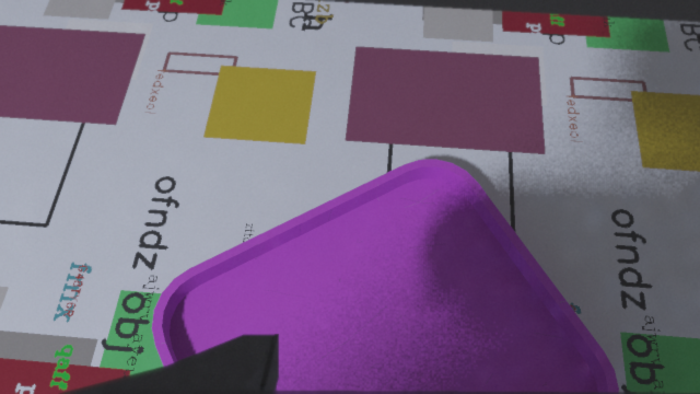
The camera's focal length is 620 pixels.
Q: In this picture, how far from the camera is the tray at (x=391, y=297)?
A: 24 cm.
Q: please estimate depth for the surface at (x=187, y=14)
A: Somewhere near 31 cm.
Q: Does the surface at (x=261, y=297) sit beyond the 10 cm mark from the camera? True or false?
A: True.
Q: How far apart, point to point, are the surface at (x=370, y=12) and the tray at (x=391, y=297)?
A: About 15 cm, straight-line.
